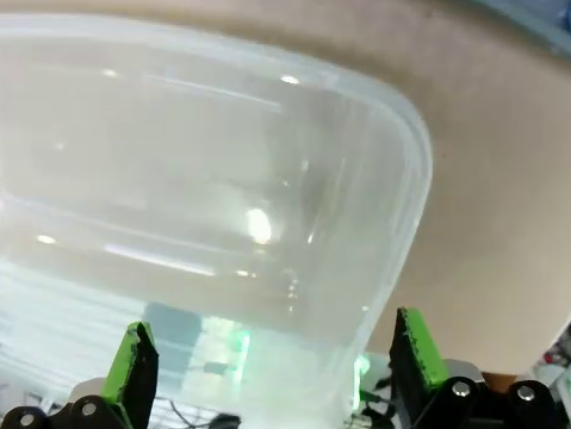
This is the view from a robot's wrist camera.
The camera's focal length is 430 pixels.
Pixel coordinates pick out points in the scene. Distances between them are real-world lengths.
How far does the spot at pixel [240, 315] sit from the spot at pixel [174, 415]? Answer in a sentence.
Taking depth into account, the spot at pixel [174, 415] and the spot at pixel [240, 315] are 0.44 m apart.
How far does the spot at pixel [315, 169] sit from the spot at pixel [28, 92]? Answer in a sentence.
Taking depth into account, the spot at pixel [28, 92] and the spot at pixel [315, 169] are 0.21 m apart.
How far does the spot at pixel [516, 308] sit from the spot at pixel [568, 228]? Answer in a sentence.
Taking depth into account, the spot at pixel [568, 228] and the spot at pixel [516, 308] are 0.08 m apart.
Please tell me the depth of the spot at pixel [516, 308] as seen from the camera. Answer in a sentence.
The estimated depth of the spot at pixel [516, 308] from the camera is 0.32 m.
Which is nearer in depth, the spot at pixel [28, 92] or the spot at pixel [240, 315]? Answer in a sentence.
Of the spot at pixel [28, 92] and the spot at pixel [240, 315], the shallower in depth is the spot at pixel [28, 92].
